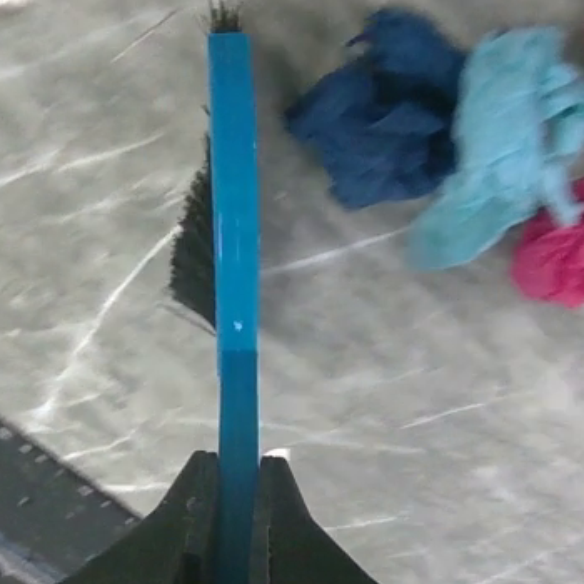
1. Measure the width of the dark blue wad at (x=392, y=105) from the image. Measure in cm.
4.5 cm
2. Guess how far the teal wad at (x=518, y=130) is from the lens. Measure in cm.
17.2 cm
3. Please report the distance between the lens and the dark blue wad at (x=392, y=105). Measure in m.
0.178 m
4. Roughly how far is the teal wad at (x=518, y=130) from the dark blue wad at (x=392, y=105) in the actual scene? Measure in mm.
31 mm
